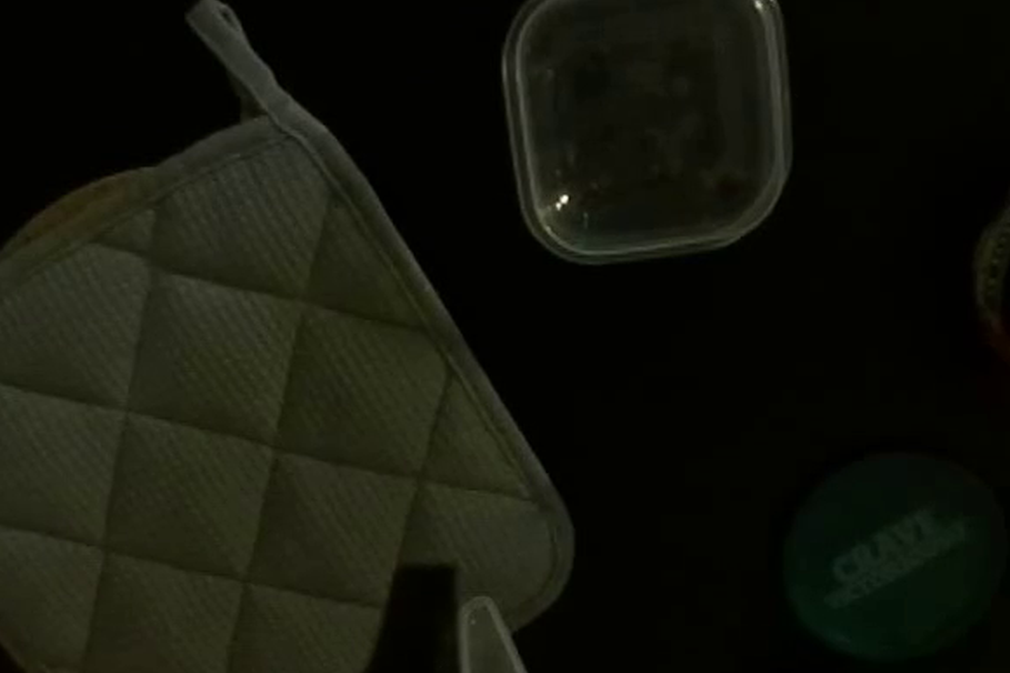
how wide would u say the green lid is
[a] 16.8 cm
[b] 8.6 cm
b
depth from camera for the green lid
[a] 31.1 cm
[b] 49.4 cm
b
